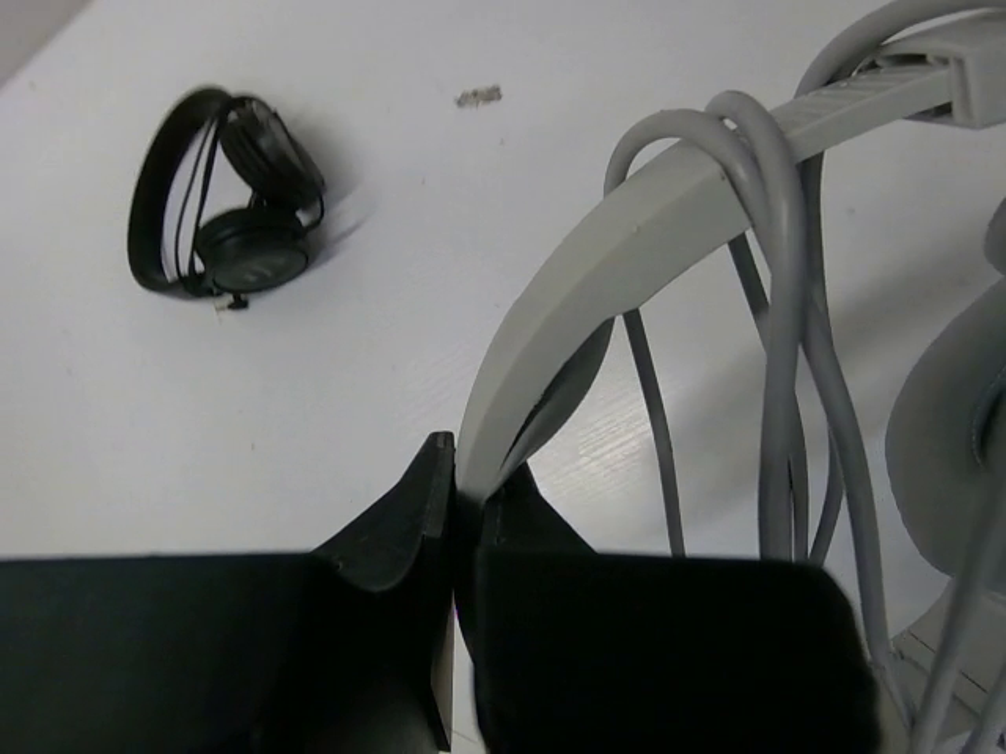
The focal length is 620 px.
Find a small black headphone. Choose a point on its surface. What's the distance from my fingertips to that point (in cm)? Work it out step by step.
Where the fingertips would meet: at (477, 451), depth ≈ 14.9 cm
Small black headphone: at (253, 250), depth ≈ 37.9 cm
Forward = object depth - fingertip depth = 37.9 - 14.9 = 23.0 cm
Right of the fingertips ≈ -14.8 cm
Down from the fingertips ≈ -9.8 cm
Straight-line distance = √(forward² + right² + down²) = √(23.0² + (-14.8)² + (-9.8)²) = 29.1 cm
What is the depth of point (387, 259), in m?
0.41
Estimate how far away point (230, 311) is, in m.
0.45
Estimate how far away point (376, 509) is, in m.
0.10
